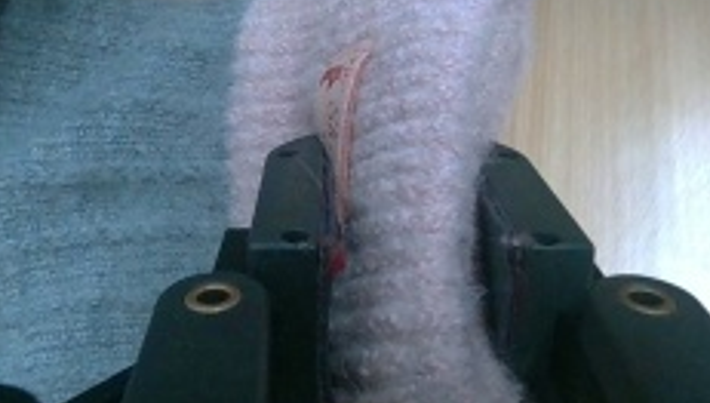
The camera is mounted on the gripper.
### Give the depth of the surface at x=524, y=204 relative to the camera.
8.7 centimetres

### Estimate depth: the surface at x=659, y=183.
16.7 centimetres

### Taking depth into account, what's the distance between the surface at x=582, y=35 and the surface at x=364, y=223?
12.4 centimetres

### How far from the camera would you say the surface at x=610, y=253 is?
16.1 centimetres

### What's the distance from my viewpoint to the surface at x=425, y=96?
9.8 centimetres

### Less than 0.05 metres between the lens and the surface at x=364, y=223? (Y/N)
N

